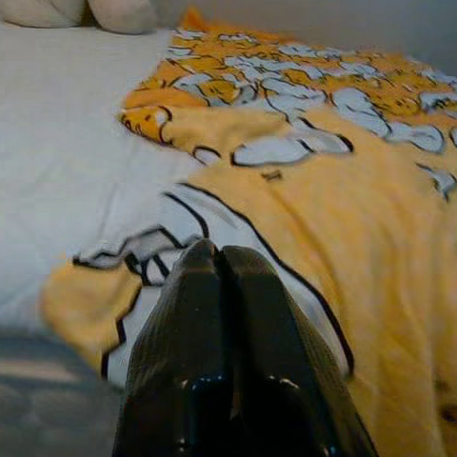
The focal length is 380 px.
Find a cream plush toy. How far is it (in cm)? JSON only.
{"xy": [123, 16], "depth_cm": 113.1}
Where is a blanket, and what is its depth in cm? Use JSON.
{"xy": [347, 159], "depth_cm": 42.4}
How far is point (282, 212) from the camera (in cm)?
35.7
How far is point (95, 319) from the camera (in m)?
0.303
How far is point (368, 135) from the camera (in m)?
0.475
